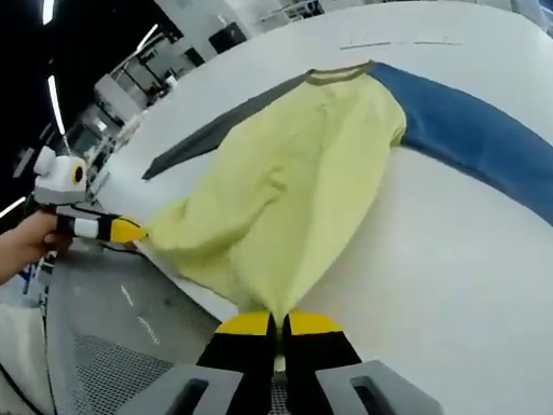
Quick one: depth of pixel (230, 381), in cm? 5.3 cm
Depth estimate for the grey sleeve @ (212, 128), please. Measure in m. 0.465 m
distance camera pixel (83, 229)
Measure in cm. 20.8 cm
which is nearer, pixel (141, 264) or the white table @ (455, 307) the white table @ (455, 307)
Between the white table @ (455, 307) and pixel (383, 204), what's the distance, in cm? 11.1 cm
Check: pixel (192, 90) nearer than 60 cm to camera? no
